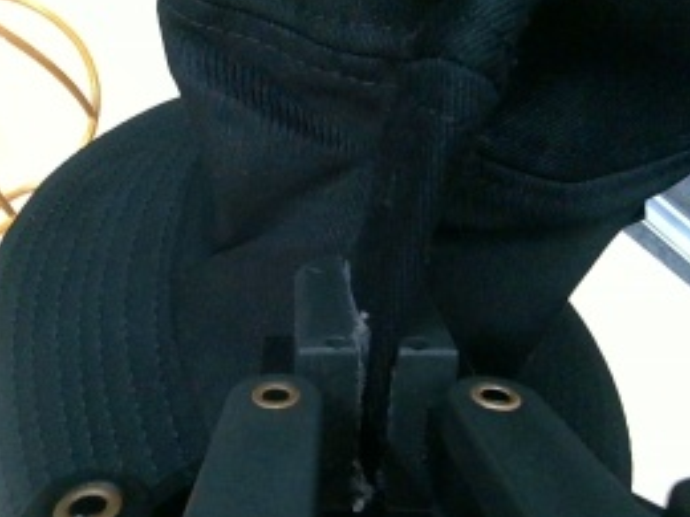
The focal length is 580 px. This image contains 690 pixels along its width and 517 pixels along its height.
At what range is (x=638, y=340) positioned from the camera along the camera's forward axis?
461mm

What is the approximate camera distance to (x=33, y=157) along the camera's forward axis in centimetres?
46.6

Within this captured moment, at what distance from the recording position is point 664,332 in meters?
0.468

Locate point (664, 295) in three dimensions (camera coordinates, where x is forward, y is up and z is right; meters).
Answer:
(0.482, -0.030, 0.253)

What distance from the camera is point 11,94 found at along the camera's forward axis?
0.490m

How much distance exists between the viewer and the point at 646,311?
47.4 centimetres

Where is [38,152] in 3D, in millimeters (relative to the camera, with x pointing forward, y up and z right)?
(469, 90, -259)

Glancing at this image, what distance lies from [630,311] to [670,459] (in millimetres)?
113

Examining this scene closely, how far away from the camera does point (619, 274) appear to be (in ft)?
1.590

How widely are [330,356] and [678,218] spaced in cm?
137.2

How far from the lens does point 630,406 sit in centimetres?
43.6

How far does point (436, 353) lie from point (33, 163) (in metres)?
0.479

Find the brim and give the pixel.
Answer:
[88,322]

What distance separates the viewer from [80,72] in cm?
50.9

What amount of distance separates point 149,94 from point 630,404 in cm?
46.6

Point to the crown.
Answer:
(380, 361)
